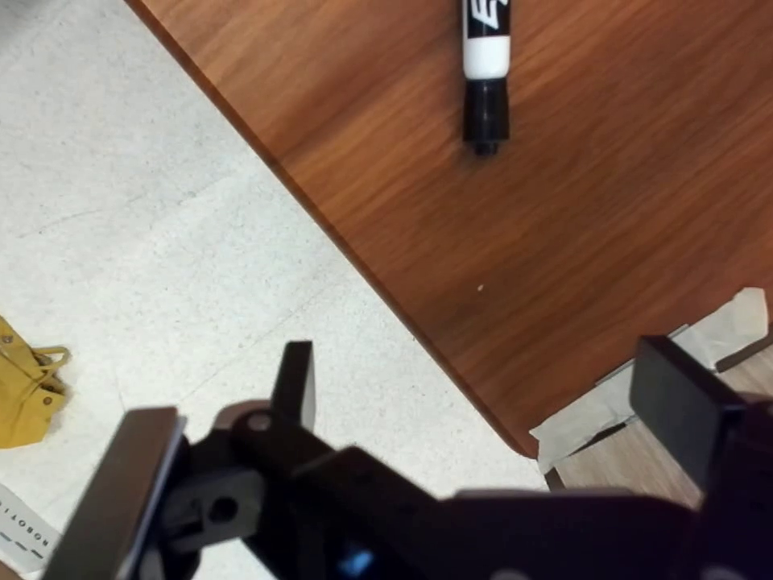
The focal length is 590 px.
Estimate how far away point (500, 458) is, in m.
1.227
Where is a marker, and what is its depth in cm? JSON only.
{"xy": [479, 127], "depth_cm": 22.2}
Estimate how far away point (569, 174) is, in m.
0.238
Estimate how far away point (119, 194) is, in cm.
101.4
